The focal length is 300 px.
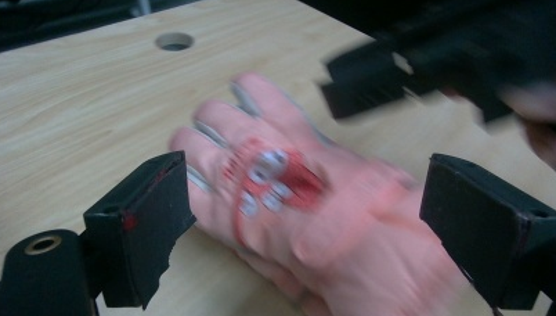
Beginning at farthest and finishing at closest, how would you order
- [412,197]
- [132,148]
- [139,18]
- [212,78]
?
[139,18] → [212,78] → [132,148] → [412,197]

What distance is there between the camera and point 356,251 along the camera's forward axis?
15.0 centimetres

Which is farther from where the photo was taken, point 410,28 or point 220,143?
point 220,143

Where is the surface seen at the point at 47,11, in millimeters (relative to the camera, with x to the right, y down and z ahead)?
(-1152, -730, 1494)

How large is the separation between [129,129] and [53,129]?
0.213 ft

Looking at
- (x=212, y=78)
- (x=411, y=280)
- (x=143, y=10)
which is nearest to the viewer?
(x=411, y=280)

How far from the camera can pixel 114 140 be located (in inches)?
10.66

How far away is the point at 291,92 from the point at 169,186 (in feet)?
0.922

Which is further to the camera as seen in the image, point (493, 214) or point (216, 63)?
point (216, 63)

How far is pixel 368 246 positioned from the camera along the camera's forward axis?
0.491 feet

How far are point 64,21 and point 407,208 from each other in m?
1.847

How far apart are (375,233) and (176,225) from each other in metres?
0.102

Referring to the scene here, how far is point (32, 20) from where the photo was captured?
142.7cm

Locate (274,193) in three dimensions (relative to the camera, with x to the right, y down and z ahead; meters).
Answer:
(-0.002, 0.021, 0.176)

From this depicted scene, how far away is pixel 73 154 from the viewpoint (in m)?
0.255

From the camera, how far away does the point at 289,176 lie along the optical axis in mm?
176

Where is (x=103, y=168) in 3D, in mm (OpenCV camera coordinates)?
(-146, 9, 250)

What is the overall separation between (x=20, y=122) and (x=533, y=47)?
0.364 m

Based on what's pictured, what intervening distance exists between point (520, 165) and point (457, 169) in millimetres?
314

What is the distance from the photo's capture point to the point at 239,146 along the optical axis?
0.616ft

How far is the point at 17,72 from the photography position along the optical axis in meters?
0.315

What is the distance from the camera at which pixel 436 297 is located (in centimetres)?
13.9

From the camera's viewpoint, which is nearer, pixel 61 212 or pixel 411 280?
pixel 411 280
